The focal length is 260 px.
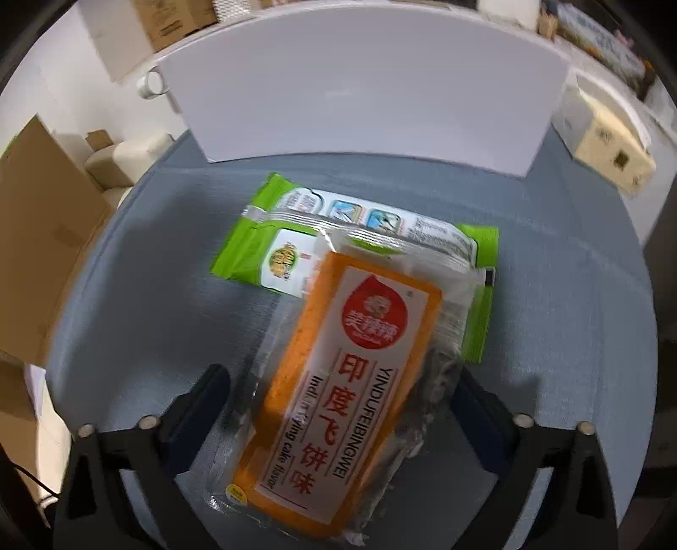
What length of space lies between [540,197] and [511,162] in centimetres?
3.8

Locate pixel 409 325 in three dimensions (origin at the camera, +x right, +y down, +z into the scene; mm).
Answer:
(31, 13, 102)

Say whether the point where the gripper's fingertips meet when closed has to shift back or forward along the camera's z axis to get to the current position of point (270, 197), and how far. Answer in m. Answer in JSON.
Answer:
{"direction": "forward", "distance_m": 0.028}

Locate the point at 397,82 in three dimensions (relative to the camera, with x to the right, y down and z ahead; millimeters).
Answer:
(39, -130, 119)

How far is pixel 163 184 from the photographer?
20.4 cm

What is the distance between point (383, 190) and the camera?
163 mm

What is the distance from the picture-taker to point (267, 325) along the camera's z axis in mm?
133

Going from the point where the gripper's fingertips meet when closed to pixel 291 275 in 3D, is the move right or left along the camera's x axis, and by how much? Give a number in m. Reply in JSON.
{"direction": "left", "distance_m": 0.022}

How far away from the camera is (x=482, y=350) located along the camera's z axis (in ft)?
0.366

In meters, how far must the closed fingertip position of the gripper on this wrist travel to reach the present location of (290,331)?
0.029

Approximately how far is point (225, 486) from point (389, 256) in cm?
14.6

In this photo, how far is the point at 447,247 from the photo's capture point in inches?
4.96

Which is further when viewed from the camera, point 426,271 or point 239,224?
point 239,224

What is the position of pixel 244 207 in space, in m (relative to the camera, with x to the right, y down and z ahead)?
(-0.063, -0.060, 0.170)

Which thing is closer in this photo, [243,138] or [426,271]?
[426,271]

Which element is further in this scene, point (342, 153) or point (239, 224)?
point (342, 153)

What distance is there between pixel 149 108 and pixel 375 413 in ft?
2.816

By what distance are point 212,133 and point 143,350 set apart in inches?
6.96

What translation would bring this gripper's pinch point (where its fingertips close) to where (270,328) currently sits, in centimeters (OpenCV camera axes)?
(-3.4, -1.8, 0.3)

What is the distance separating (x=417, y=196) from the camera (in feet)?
0.519

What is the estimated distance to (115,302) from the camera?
15.3 cm

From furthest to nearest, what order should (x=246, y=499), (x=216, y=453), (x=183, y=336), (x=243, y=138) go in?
(x=243, y=138), (x=183, y=336), (x=216, y=453), (x=246, y=499)

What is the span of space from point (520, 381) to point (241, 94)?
0.821 feet

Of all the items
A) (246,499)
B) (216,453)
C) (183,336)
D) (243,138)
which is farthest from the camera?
(243,138)

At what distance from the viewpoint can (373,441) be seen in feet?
0.289

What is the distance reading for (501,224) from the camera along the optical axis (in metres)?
0.143

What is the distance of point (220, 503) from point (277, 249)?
0.145 metres
